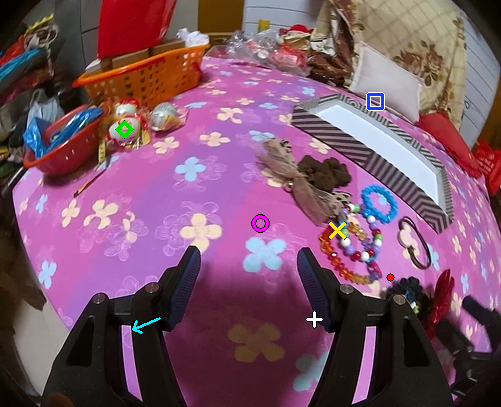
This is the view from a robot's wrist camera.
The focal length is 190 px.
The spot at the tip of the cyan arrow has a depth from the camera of 4.9 centimeters.
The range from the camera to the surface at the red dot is 15.3 centimeters.
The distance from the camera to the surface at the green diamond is 22.6 centimeters.
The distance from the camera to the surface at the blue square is 66.1 centimeters.
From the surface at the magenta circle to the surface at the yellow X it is 8.1 centimeters.
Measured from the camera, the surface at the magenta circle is 18.8 centimeters away.
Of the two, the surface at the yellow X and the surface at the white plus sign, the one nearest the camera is the surface at the white plus sign.
